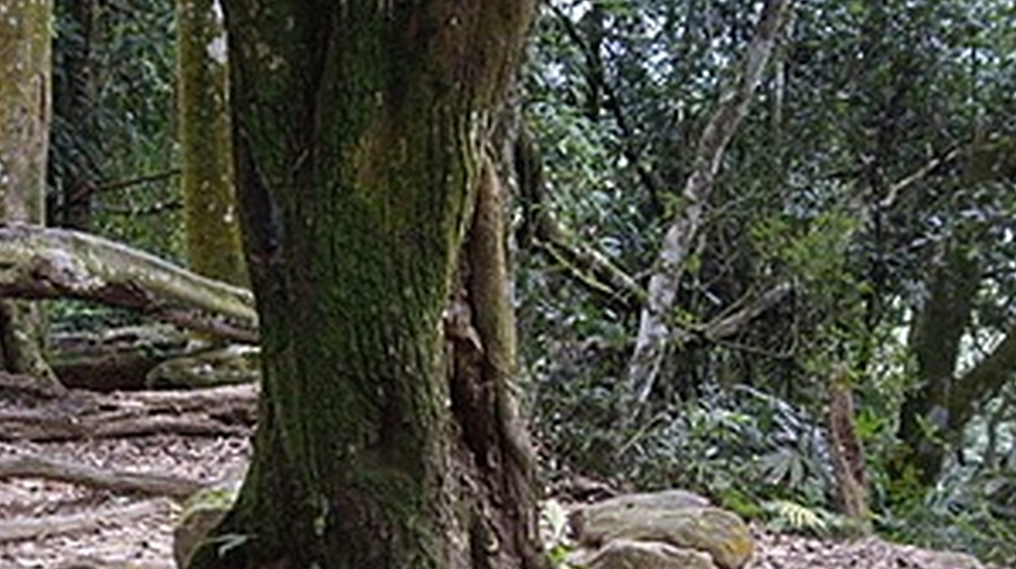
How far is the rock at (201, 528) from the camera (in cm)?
526.0
